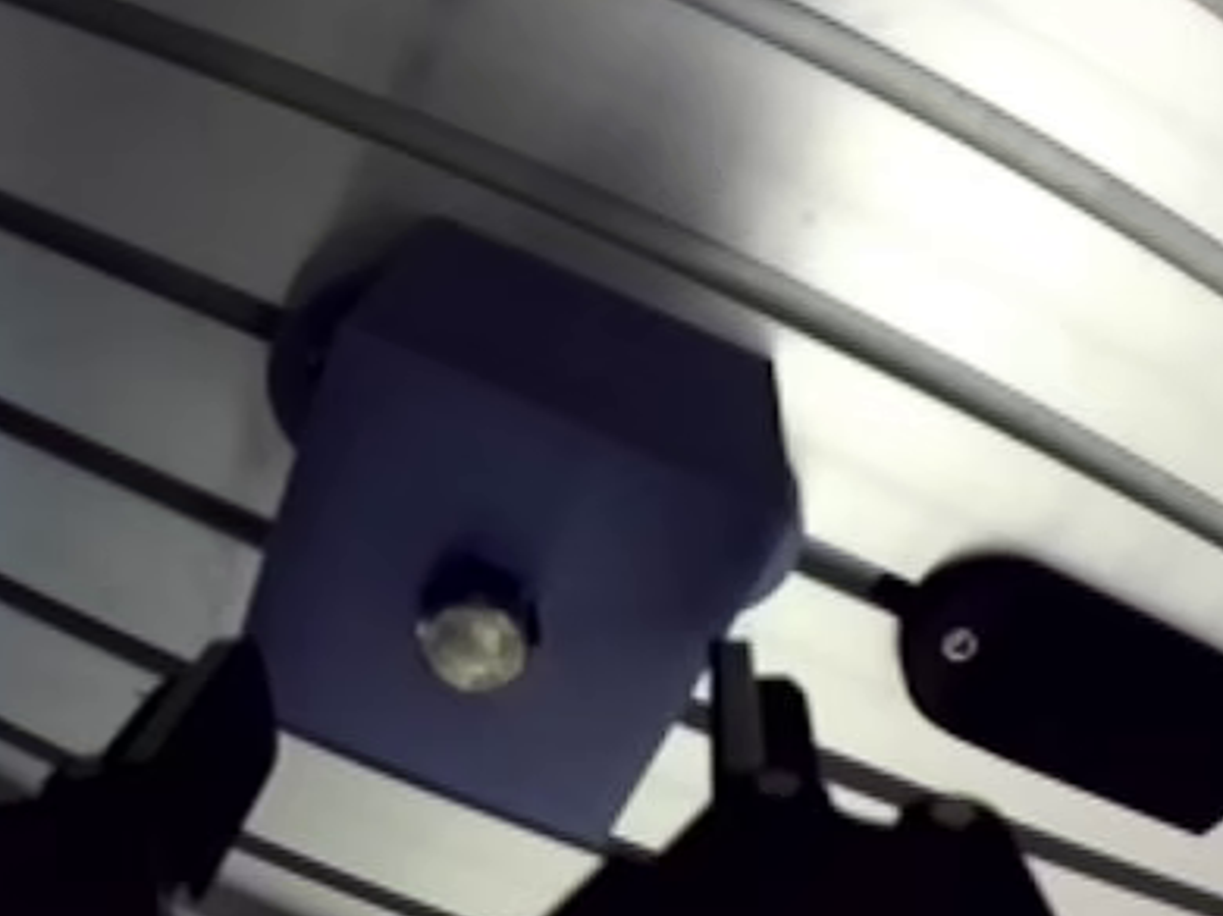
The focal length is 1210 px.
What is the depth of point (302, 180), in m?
0.227
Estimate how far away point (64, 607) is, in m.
0.284
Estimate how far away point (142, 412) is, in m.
0.252
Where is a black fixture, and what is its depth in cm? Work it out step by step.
Position in the image: (1086, 694)
Edge pixels: (1023, 766), (1105, 590)
Size in pixels = sqrt((1105 - 1023)**2 + (766 - 590)**2) = 194 px
Real size ~ 4.4 cm
Distance = focal length * real size / size in pixels = 1210 * 4.4 / 194 = 27.4 cm
